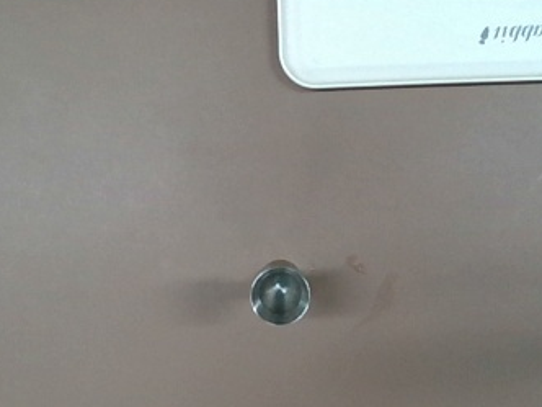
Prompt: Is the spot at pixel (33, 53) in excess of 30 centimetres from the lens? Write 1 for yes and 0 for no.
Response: 1

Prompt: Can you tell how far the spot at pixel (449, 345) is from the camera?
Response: 61.4 centimetres

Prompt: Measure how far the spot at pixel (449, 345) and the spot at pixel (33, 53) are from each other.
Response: 49.2 centimetres

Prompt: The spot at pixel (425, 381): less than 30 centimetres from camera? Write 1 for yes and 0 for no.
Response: 0

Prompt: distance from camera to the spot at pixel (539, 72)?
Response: 61.7 centimetres

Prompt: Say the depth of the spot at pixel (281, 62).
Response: 61.5 centimetres

